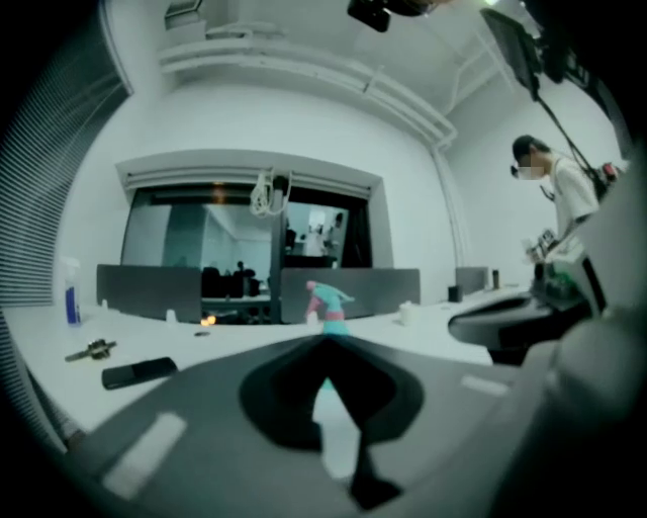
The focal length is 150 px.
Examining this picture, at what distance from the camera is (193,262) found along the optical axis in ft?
3.81

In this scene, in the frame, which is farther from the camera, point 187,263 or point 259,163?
point 187,263

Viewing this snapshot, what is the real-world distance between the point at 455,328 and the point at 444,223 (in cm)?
177.8

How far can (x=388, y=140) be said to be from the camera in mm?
1285

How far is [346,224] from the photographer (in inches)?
57.28

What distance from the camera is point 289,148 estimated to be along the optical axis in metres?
0.88

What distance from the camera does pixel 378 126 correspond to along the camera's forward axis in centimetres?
128.3

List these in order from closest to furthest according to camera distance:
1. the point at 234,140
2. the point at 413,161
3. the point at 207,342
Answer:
the point at 207,342 → the point at 234,140 → the point at 413,161

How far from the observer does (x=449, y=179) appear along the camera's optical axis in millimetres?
1472

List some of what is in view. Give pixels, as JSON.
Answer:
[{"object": "bottle", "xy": [327, 303]}, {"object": "person", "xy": [561, 192]}]

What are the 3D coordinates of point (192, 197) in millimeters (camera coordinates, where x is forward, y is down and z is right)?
(1081, -561, -1210)

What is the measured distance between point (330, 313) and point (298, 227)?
1.11m

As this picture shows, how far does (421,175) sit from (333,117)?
1.07 m

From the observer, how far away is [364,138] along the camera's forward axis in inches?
45.39

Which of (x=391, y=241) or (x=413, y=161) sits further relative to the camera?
(x=413, y=161)

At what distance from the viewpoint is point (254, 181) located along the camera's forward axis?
95.7 centimetres

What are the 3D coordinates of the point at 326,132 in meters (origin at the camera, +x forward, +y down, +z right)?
(1.015, -1.021, 0.010)

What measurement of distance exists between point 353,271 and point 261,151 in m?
0.93
